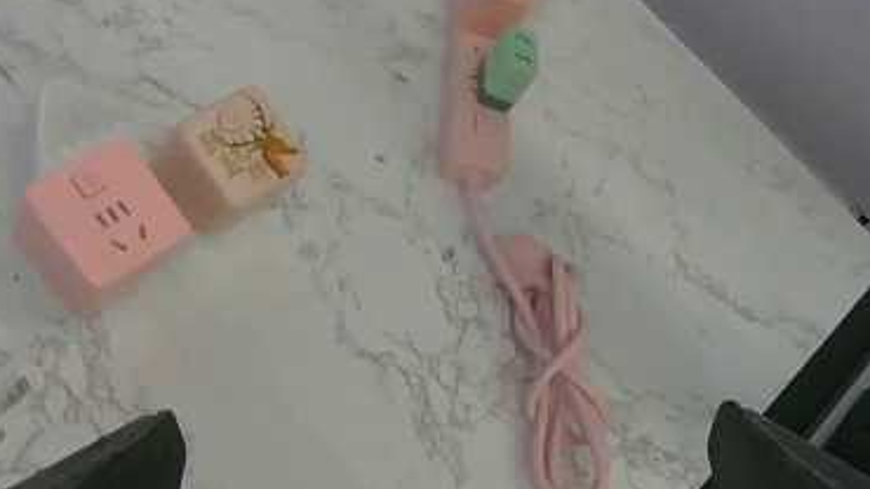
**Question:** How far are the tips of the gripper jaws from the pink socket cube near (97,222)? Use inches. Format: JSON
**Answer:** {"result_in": 13.5}

